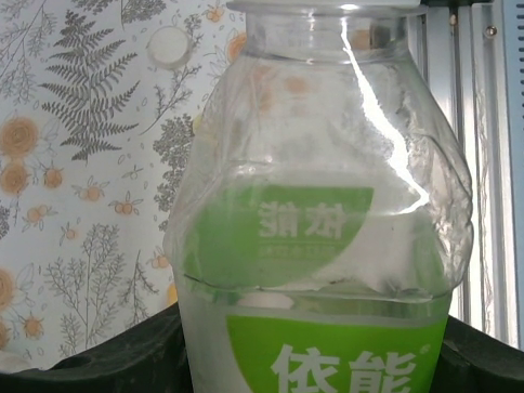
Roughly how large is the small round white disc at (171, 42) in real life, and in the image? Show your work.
Real size ≈ 4.2 cm
Endpoints: (160, 66), (179, 28)
Size in the image = √((179 − 160)² + (66 − 28)²) = 42 px
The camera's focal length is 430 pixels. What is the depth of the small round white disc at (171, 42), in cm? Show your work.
Depth = focal length × real size ÷ size in the image = 430 × 4.2 ÷ 42 = 43.0 cm
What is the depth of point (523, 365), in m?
0.074
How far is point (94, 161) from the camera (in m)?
0.400
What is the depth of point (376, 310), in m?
0.070
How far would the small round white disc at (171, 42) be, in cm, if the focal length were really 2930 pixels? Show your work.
Depth = focal length × real size ÷ size in the image = 2930 × 4.2 ÷ 42 = 293.0 cm
